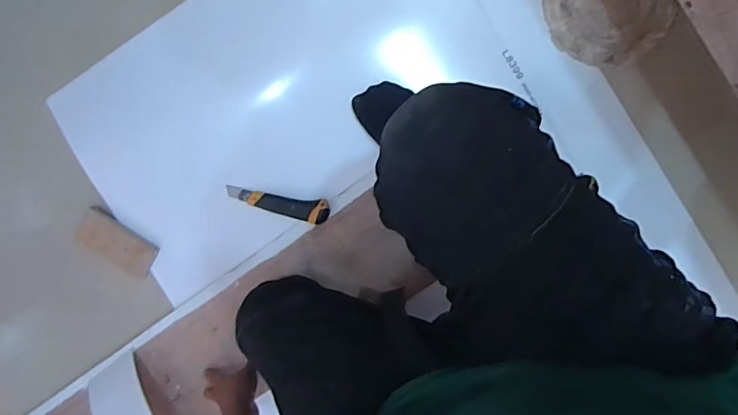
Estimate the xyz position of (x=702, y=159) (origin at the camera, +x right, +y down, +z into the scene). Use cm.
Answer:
(51.8, -7.8, 80.2)

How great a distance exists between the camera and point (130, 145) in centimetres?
73.2

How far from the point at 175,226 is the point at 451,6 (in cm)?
58.6

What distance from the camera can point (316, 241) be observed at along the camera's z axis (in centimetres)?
77.5

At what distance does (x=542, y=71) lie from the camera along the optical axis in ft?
2.498

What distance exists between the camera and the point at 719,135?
784mm

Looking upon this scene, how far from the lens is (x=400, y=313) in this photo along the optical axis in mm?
558

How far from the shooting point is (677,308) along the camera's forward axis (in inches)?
15.85

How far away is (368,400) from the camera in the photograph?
1.794 feet

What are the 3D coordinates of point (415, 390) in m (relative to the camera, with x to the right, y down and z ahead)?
(0.044, 0.185, 0.492)

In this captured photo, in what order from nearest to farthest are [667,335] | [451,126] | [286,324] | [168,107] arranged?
[451,126] → [667,335] → [286,324] → [168,107]

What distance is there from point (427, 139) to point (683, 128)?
664 mm

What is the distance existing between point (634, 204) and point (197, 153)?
0.711 meters

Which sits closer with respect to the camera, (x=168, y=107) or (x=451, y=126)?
(x=451, y=126)

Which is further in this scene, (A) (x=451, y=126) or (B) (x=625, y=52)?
(B) (x=625, y=52)

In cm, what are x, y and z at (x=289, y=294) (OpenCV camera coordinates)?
(-11.4, 12.2, 65.4)

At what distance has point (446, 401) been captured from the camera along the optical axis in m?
0.458

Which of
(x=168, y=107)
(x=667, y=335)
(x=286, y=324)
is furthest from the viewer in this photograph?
(x=168, y=107)

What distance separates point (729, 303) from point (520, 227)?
0.666m

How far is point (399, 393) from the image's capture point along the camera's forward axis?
1.652ft

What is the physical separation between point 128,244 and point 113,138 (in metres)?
0.183

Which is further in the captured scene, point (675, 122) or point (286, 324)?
point (675, 122)

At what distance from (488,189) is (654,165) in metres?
0.589
